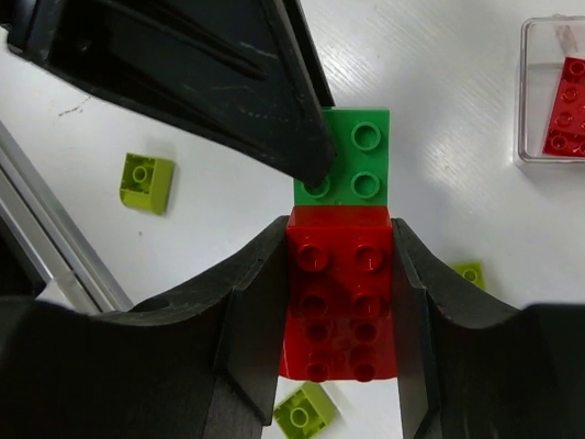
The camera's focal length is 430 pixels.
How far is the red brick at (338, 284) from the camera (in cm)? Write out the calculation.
True size ≈ 5.6 cm
Endpoints: (338, 206), (338, 379)
Size in the image = 379 - 206 = 173 px
Distance from the camera = focal length × true size / size in the image = 430 × 5.6 / 173 = 13.9 cm
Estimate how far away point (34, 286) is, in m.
0.386
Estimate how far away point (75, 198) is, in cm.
38.8
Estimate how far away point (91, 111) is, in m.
0.392
